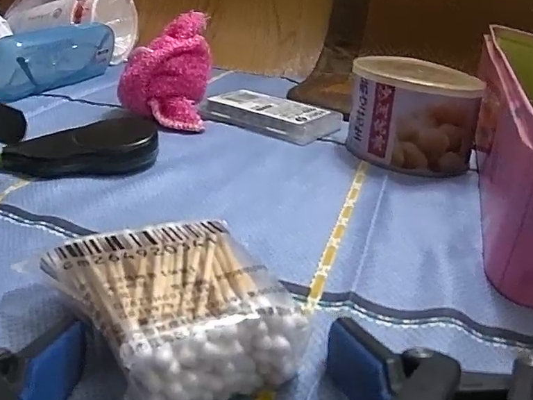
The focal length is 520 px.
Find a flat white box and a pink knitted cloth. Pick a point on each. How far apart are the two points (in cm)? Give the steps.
Flat white box: pixel (273, 113), depth ≈ 34.1 cm
Pink knitted cloth: pixel (173, 82), depth ≈ 33.3 cm
Offset in the image plane ≈ 7.0 cm
Depth offset = 34.1 - 33.3 = 0.8 cm
Distance = √(offset in the image plane² + depth offset²) = √(7.0² + 0.8²) = 7.0 cm
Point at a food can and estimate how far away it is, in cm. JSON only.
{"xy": [416, 117], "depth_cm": 27.1}
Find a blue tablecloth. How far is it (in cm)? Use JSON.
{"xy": [391, 245], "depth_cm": 21.6}
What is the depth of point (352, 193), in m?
0.26
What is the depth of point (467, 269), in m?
0.20
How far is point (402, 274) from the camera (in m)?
0.20
